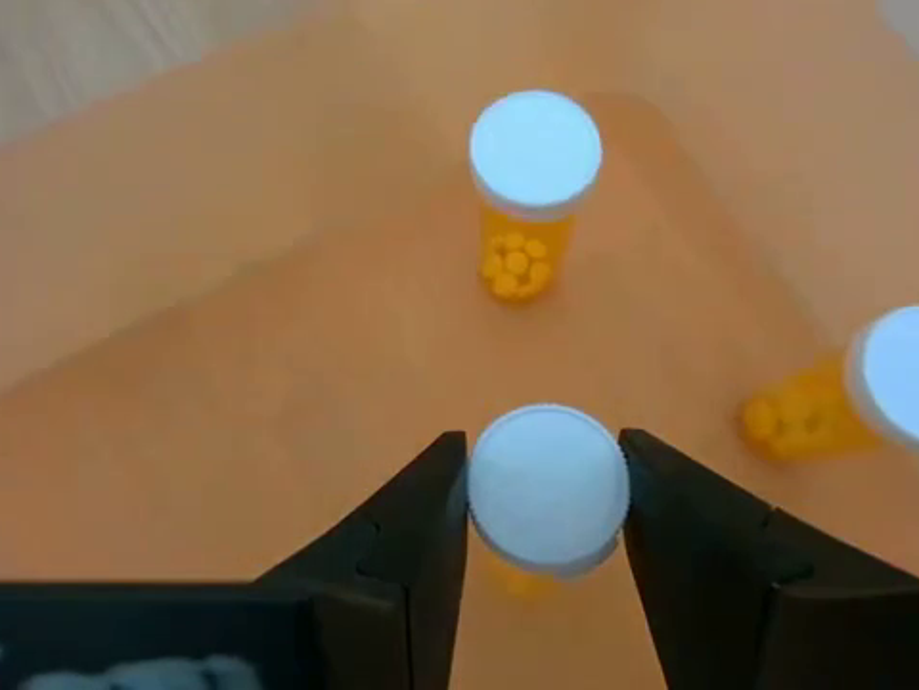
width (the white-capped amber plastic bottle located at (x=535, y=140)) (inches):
0.8
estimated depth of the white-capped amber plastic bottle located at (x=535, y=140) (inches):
4.8
